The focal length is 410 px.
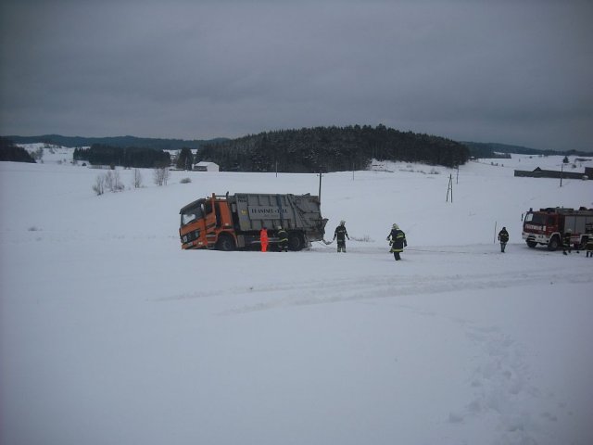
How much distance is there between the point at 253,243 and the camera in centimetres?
1911

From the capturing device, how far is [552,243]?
917 inches

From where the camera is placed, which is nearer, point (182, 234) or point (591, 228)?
point (182, 234)

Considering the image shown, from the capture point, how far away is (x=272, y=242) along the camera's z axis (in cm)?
1941

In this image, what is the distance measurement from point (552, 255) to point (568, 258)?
1.06m

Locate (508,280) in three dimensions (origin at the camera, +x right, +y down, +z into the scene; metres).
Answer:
(6.25, 1.71, 12.24)

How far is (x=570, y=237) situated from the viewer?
921 inches

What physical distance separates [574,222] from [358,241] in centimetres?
1248

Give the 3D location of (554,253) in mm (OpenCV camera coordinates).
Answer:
(13261, 1595, 21297)

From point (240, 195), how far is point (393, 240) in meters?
7.47

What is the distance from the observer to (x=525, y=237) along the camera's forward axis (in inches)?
958

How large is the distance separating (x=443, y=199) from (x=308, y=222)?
101ft

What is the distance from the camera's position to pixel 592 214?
80.3 feet

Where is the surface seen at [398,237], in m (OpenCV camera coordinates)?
(3.88, 0.58, 15.70)

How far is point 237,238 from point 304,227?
3517 millimetres

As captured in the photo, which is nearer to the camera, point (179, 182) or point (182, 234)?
point (182, 234)

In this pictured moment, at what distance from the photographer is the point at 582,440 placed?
190 inches

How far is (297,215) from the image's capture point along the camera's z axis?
20578 mm

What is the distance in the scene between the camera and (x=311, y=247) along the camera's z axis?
857 inches

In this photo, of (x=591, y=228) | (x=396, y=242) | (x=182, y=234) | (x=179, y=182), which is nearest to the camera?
(x=396, y=242)

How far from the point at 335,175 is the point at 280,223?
5584 cm

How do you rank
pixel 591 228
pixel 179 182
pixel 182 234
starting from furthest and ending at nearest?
pixel 179 182 → pixel 591 228 → pixel 182 234
